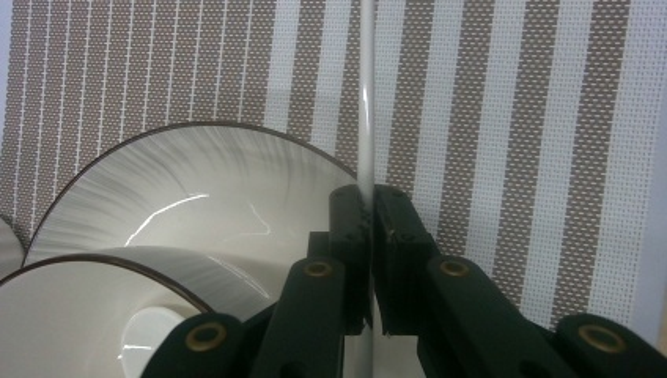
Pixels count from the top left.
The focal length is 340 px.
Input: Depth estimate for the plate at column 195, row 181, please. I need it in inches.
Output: around 5.7in
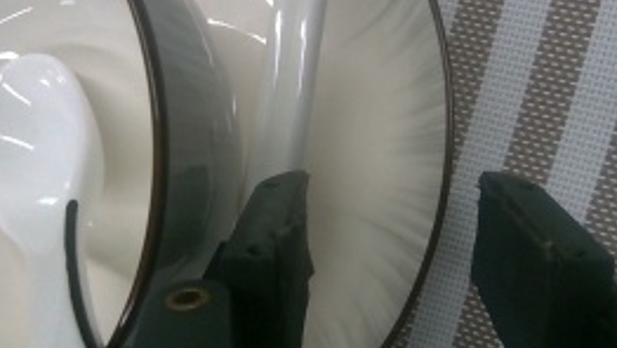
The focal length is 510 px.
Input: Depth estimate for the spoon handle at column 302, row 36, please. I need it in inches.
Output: around 5.3in
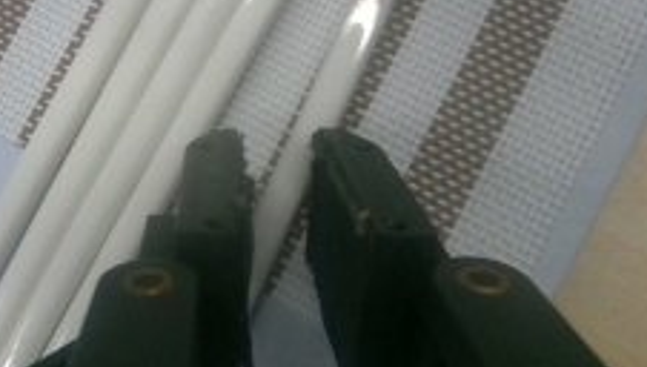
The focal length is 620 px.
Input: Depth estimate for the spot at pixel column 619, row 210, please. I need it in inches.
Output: around 5.4in
